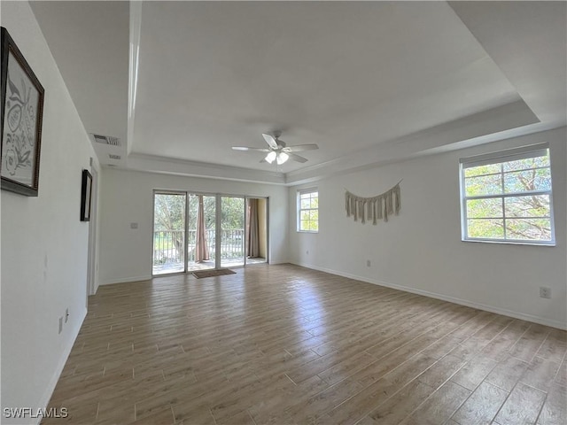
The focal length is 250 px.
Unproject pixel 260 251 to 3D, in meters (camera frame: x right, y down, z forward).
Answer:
(-0.81, 1.33, 8.60)

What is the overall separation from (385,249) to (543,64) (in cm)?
351

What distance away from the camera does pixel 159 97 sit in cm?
267

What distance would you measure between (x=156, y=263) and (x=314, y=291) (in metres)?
3.87

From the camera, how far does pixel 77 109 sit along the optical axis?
7.61 feet

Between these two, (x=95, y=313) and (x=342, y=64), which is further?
(x=95, y=313)

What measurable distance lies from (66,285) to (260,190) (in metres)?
5.10

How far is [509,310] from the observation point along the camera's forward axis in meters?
3.29

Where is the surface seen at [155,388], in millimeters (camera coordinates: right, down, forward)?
(-952, 1308, 1850)

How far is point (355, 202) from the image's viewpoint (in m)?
5.39

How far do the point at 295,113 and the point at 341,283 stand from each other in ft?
11.2

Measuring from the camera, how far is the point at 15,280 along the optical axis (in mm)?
1202

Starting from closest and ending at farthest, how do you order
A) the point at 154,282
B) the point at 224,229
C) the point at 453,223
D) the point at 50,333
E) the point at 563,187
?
the point at 50,333
the point at 563,187
the point at 453,223
the point at 154,282
the point at 224,229

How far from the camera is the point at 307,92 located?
2.58 m

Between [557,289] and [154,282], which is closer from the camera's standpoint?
[557,289]

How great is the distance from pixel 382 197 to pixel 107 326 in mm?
4752

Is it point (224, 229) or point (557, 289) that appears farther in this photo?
point (224, 229)

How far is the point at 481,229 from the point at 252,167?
15.3 ft

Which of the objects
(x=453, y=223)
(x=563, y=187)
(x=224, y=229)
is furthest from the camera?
(x=224, y=229)

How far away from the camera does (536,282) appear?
3094 mm

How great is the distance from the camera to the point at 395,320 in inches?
124

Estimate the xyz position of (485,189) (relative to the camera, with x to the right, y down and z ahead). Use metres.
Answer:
(2.92, -0.34, 3.60)

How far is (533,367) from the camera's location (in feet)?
6.96
